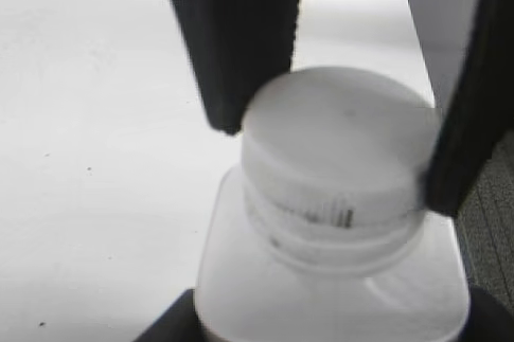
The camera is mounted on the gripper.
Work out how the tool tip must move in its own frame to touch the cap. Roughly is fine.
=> right by 0 cm, up by 5 cm, back by 1 cm
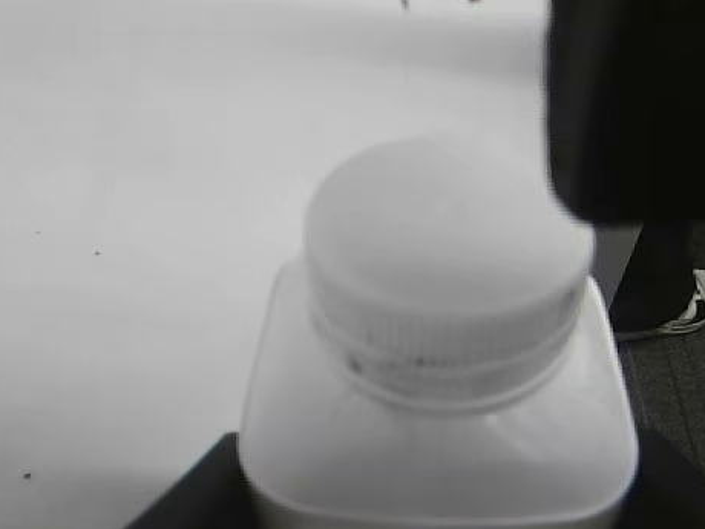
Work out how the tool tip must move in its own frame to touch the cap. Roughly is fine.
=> right by 0 cm, up by 4 cm, back by 1 cm
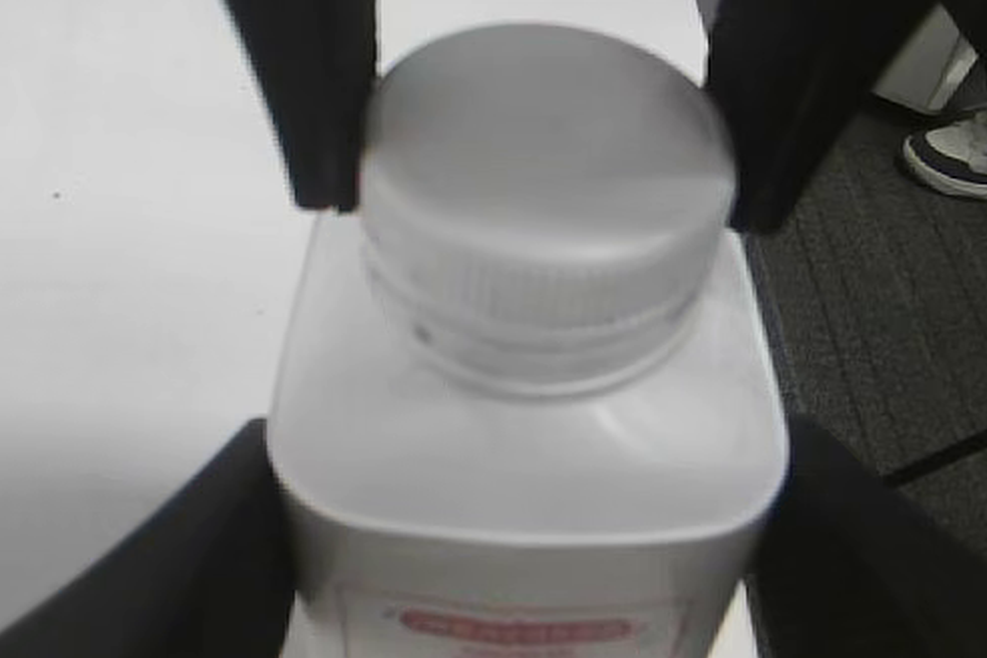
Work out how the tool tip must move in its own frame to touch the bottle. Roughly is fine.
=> left by 0 cm, up by 2 cm, back by 2 cm
